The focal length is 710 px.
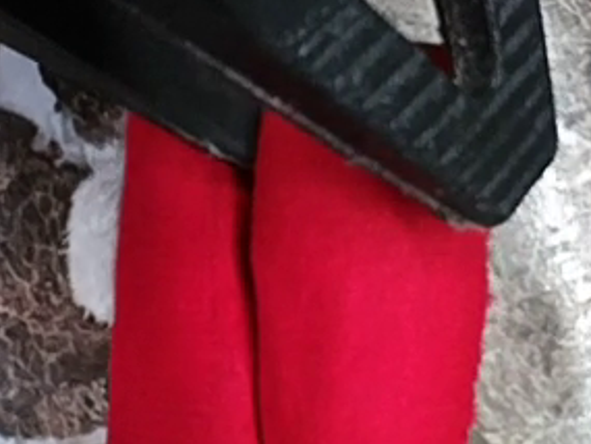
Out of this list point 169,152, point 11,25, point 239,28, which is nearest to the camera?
point 239,28

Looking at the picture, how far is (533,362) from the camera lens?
10.9cm

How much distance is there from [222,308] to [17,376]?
4.2 centimetres

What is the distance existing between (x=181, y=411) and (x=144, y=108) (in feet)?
0.144

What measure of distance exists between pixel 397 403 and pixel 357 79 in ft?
0.132

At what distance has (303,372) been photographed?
0.086 metres

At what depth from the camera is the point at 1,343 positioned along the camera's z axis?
11.6cm

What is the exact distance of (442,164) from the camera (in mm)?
67

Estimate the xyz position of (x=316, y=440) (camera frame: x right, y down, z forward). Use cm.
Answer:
(0.2, 2.6, 8.4)

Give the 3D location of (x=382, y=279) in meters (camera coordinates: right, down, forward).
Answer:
(0.010, 0.007, 0.083)

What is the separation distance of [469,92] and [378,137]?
13mm

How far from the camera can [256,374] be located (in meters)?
0.100

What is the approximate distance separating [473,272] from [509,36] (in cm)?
3.2

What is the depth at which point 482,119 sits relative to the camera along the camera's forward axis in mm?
69

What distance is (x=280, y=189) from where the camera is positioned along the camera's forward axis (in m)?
0.090

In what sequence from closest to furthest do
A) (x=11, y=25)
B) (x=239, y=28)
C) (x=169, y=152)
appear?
1. (x=239, y=28)
2. (x=11, y=25)
3. (x=169, y=152)

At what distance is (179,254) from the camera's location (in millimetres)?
104

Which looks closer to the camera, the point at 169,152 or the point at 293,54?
the point at 293,54

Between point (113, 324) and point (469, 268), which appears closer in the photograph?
point (469, 268)

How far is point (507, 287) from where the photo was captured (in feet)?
0.362

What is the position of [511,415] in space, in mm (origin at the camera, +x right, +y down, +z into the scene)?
(34, 32, 108)

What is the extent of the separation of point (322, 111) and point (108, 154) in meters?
0.065

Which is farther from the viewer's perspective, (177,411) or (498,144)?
(177,411)
